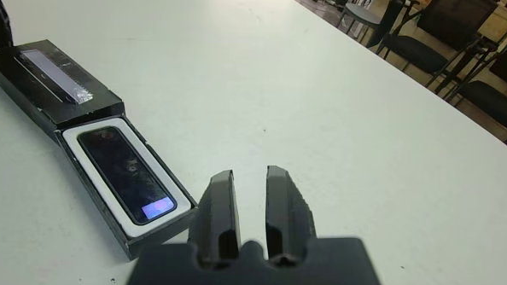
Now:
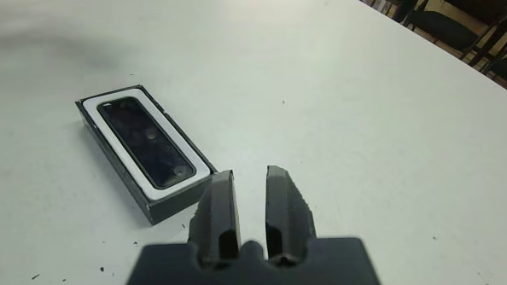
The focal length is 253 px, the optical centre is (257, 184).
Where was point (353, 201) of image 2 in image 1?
[329, 231]
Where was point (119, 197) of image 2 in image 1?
[96, 231]
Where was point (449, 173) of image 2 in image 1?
[417, 201]
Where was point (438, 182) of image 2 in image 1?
[407, 210]
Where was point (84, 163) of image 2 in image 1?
[62, 194]
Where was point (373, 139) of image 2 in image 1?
[348, 168]
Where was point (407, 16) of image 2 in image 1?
[382, 40]
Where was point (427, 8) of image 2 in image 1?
[401, 33]
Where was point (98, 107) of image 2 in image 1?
[78, 137]
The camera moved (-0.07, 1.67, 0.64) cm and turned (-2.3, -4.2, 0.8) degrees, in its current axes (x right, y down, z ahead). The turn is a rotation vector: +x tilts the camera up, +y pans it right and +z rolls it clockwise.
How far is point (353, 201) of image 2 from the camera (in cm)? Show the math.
Same point in image 1: (329, 231)
Lens distortion: small
With the camera's turn undone = (329, 231) rotated by (2.3, 4.2, -0.8) degrees = (350, 220)
Shift in y = 220 - 201 = 19 px
Pixels from centre = 220 - 184 = 36 px
Depth = (focal length · move down - pixels from centre · move ahead) / shift = (253 · 1.67 - 36 · 0.64) / 19 = (422.51 - 23.04) / 19 = 399.47 / 19 = 21.0 cm
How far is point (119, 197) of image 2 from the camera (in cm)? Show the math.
Same point in image 1: (96, 231)
Lens distortion: small
With the camera's turn undone = (96, 231) rotated by (2.3, 4.2, -0.8) degrees = (122, 221)
Shift in y = 221 - 197 = 24 px
Pixels from centre = 221 - 184 = 37 px
Depth = (focal length · move down - pixels from centre · move ahead) / shift = (253 · 1.67 - 37 · 0.64) / 24 = (422.51 - 23.68) / 24 = 398.83 / 24 = 16.6 cm
